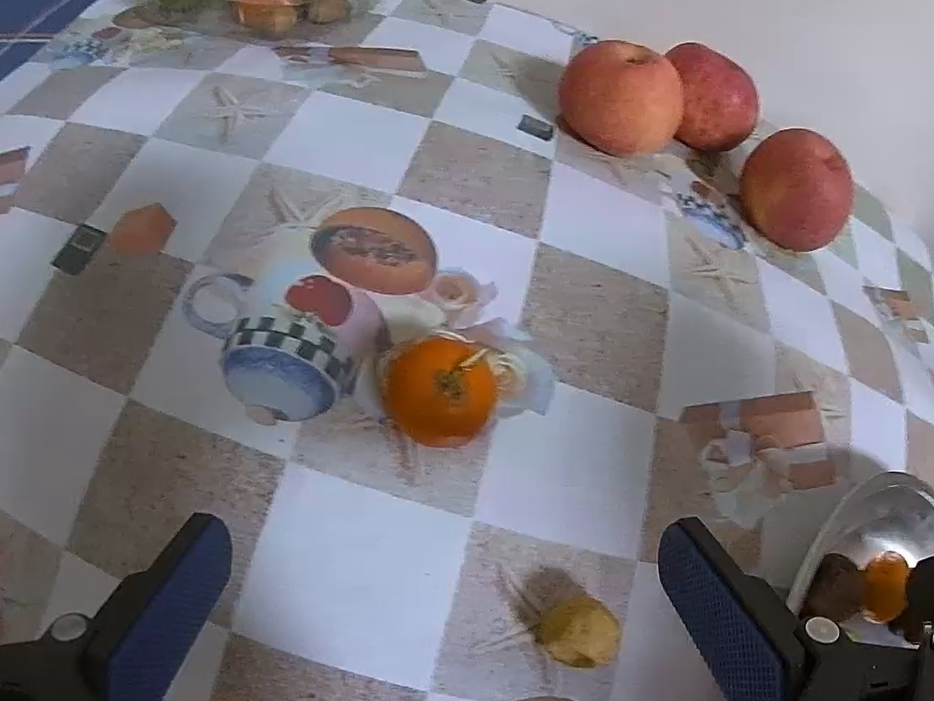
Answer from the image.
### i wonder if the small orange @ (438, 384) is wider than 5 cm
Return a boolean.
false

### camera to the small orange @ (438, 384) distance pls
The camera is 15.8 cm from the small orange @ (438, 384).

